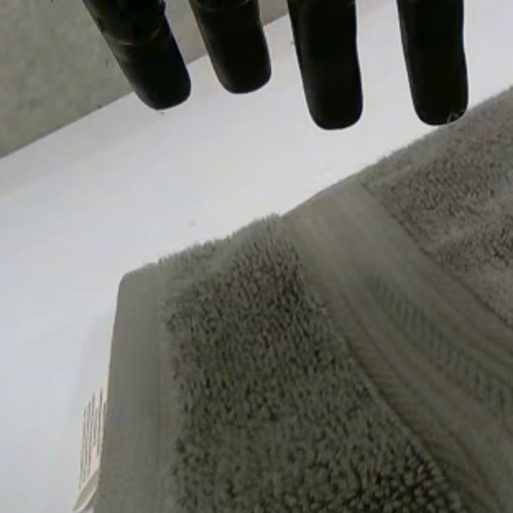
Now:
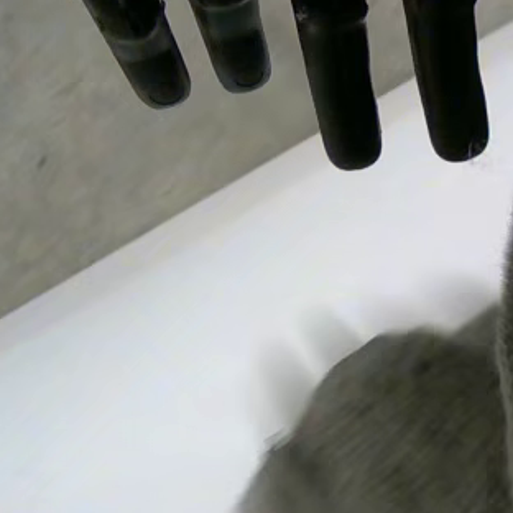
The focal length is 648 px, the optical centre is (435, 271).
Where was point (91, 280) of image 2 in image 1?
[109, 119]
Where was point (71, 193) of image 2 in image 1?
[82, 31]
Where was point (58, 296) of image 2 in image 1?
[75, 133]
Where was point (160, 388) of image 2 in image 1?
[249, 191]
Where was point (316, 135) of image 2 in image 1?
out of view
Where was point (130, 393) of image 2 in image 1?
[217, 197]
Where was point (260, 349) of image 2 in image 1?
[346, 157]
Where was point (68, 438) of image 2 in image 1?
[165, 231]
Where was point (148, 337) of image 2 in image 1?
[214, 157]
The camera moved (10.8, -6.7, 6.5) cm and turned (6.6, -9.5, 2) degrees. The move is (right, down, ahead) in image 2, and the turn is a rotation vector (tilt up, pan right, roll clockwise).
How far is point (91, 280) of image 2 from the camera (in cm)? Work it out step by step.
Match in image 1: (109, 119)
Lens distortion: small
Corrected for the turn = (109, 119) rotated by (-6.6, 9.5, -2) degrees = (236, 212)
Disparity in x = 236 − 91 = 145 px
Pixels from centre = 236 − 435 = -199 px
Depth = (focal length × move right − pixels from centre × move ahead) ÷ disparity = (648 × 10.8 − (-199) × 6.5) ÷ 145 = (6998.4 − (-1293.5)) ÷ 145 = 8291.9 ÷ 145 = 57.2 cm
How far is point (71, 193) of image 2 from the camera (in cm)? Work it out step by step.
Match in image 1: (82, 31)
Lens distortion: small
Corrected for the turn = (82, 31) rotated by (-6.6, 9.5, -2) degrees = (214, 136)
Disparity in x = 214 − 71 = 143 px
Pixels from centre = 214 − 435 = -221 px
Depth = (focal length × move right − pixels from centre × move ahead) ÷ disparity = (648 × 10.8 − (-221) × 6.5) ÷ 143 = (6998.4 − (-1436.5)) ÷ 143 = 8434.9 ÷ 143 = 59.0 cm
